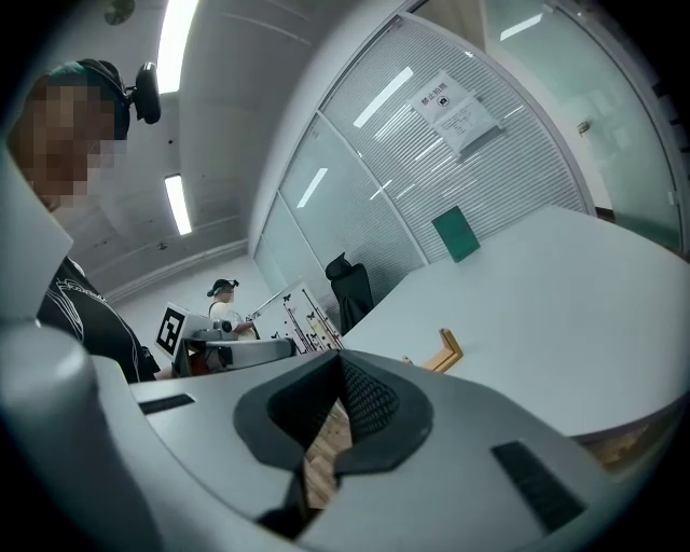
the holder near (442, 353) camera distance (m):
0.28
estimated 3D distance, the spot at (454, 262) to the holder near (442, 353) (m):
0.69
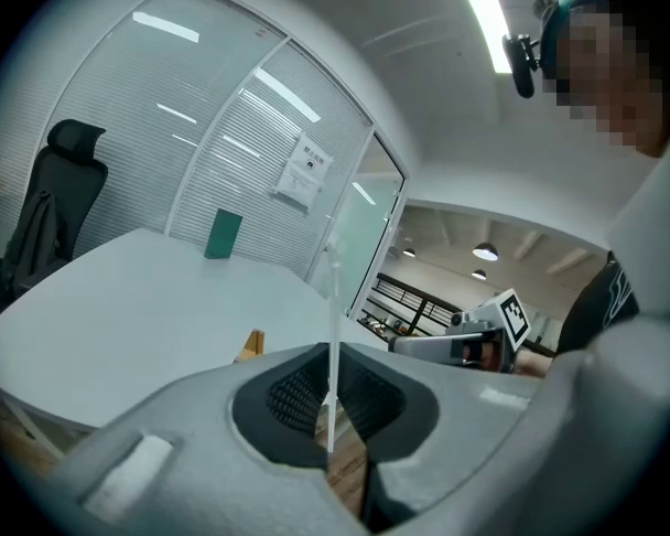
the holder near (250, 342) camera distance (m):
0.31
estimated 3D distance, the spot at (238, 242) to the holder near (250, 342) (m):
0.90
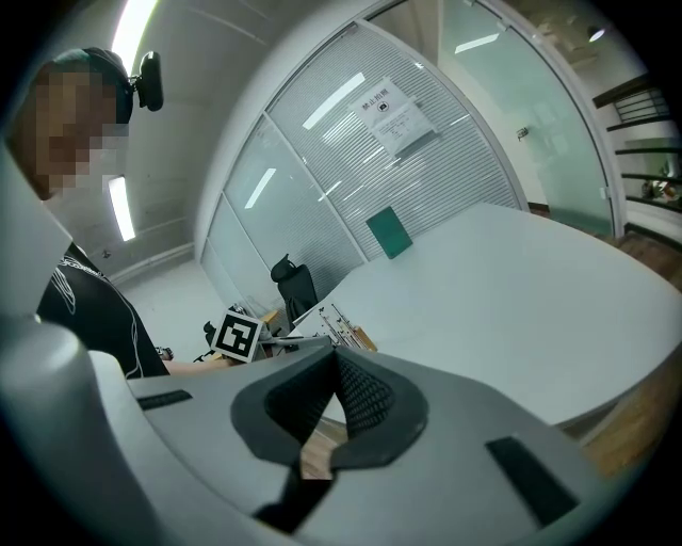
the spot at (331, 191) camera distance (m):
1.13
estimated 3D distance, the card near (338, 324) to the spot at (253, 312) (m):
2.68
